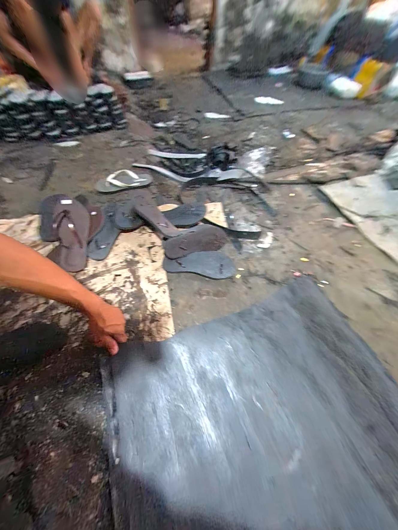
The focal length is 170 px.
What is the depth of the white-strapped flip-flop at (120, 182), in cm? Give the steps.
Endpoints: (95, 186), (151, 176)
Physical size ≈ 27.7 cm
Apparent size = sqrt((151 - 95)^2 + (186 - 176)^2) = 57 px
Depth = focal length * physical size / apparent size = 170 * 27.7 / 57 = 82.6 cm
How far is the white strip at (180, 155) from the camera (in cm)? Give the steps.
Endpoints: (147, 152), (205, 156)
Physical size ≈ 36.0 cm
Apparent size = sqrt((205 - 147)^2 + (156 - 152)^2) = 58 px
Depth = focal length * physical size / apparent size = 170 * 36.0 / 58 = 105.5 cm
